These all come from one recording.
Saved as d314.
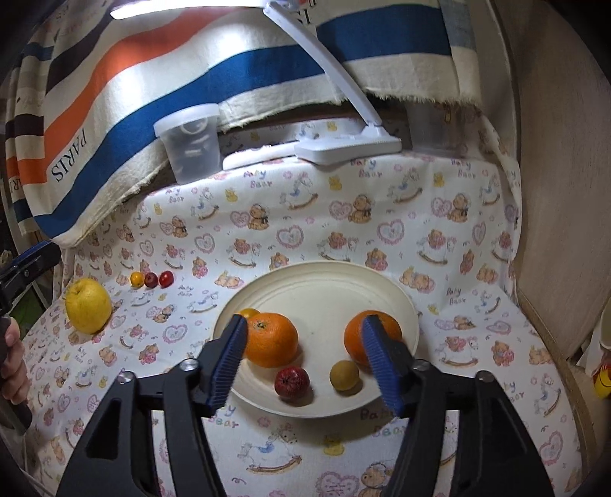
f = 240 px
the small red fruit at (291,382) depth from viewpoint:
6.2in
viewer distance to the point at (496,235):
10.0in
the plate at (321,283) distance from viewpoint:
11.2in
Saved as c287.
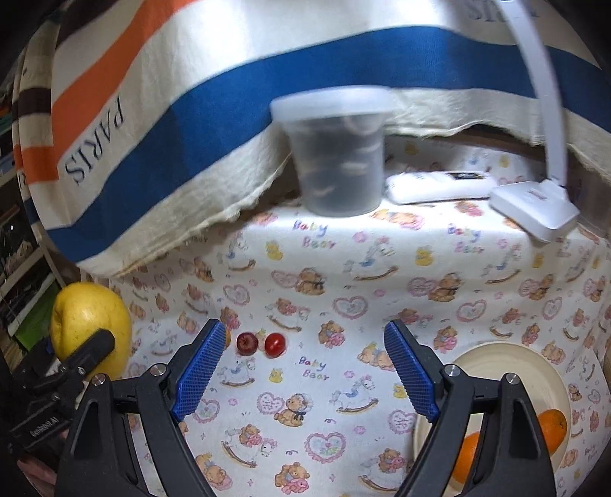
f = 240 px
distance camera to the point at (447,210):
7.1in
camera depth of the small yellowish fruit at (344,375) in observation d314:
6.3in
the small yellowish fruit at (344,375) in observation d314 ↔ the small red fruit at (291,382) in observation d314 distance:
1.6in
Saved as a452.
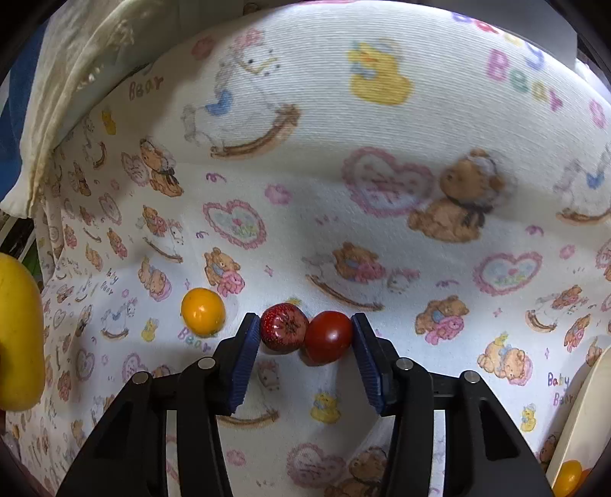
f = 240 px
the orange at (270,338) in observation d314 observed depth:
7.0in
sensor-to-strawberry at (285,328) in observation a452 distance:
4.3in
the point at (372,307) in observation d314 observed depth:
9.5in
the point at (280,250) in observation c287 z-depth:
8.3in
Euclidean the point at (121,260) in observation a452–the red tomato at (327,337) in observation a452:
8.2in
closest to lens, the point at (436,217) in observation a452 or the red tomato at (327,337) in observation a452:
The point at (436,217) in observation a452
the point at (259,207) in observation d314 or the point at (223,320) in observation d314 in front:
The point at (223,320) in observation d314
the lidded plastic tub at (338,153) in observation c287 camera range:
6.6in
